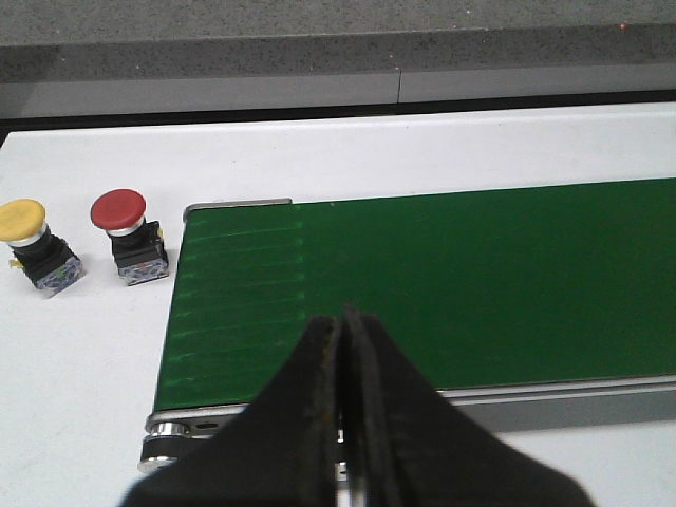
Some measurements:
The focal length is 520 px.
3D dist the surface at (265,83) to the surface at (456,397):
36.4 cm
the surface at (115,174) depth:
50.3 cm
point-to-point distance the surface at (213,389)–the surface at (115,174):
29.4 cm
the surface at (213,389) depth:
29.1 cm
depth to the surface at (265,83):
52.5 cm
